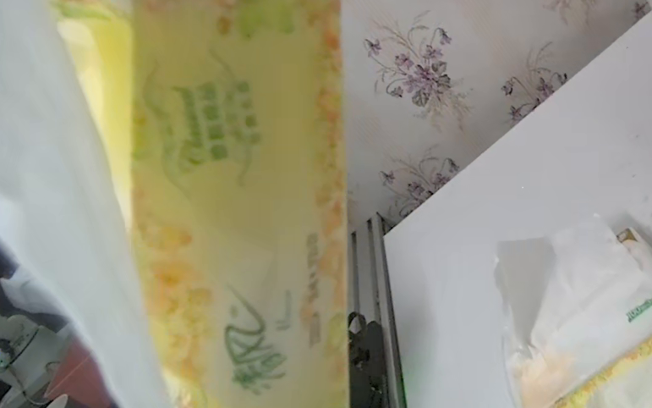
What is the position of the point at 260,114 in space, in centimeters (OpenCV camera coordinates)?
(-1.0, -1.4, 10.0)

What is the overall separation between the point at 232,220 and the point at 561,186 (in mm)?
551

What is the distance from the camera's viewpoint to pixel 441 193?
0.76 m

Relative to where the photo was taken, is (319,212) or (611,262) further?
(611,262)

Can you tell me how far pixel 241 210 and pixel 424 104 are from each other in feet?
2.37

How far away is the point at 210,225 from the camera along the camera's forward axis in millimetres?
102

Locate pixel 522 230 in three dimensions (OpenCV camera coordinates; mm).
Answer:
(211, 28, 590)

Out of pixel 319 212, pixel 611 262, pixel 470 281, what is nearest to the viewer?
pixel 319 212

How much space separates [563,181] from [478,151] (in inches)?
9.76

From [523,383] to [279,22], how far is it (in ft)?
1.27

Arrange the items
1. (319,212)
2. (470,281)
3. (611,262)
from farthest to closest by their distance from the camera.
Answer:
(470,281) > (611,262) > (319,212)

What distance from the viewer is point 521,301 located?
1.419ft

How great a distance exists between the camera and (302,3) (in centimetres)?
9.8

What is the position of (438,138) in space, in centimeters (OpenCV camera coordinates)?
(16.5, -8.9, 81.9)

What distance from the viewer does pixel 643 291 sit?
1.210 ft

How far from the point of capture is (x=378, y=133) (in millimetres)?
819

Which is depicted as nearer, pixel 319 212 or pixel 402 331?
pixel 319 212

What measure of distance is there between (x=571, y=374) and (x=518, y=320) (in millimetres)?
56

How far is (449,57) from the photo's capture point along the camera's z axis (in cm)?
76.1

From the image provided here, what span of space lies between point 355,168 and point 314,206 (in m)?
0.74

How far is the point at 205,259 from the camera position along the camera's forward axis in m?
0.10

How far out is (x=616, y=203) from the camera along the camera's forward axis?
1.657 ft
